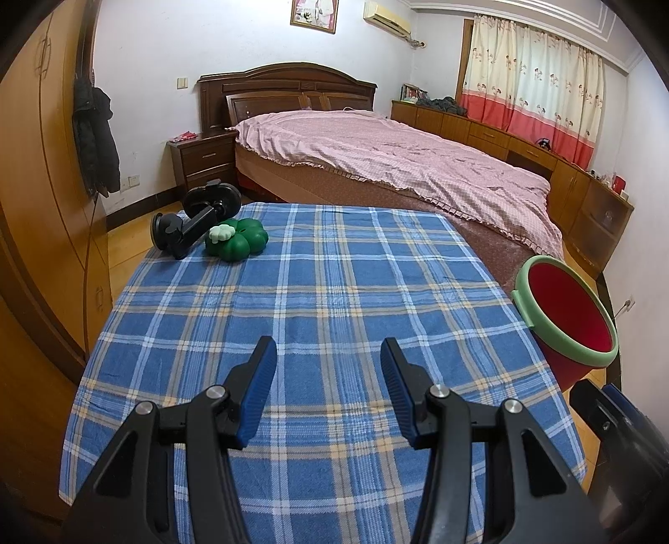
Input: Not the pixel distance, the real one: how far is the blue plaid table at [335, 293] from the pink cover at [397, 163]?
Output: 895 mm
Input: What distance separates the blue plaid table at [335, 293] from the camera?
Output: 311 mm
Input: Distance from camera to the green clover-shaped toy at [236, 239]: does it exceed 800 mm? Yes or no?
Output: no
Input: What distance is the pink cover at [397, 163] from the camera at?
Output: 999 mm
Input: How far into the scene is the wooden nightstand at [205, 161], counting from the camera?
Output: 1464 mm
Input: Work out how far the green clover-shaped toy at [236, 239] is from the black suction-cup holder at [197, 218].
Output: 85 mm
Input: Of the black suction-cup holder at [197, 218] and the spot at pixel [371, 492], which lies nearer to the camera?
Output: the spot at pixel [371, 492]
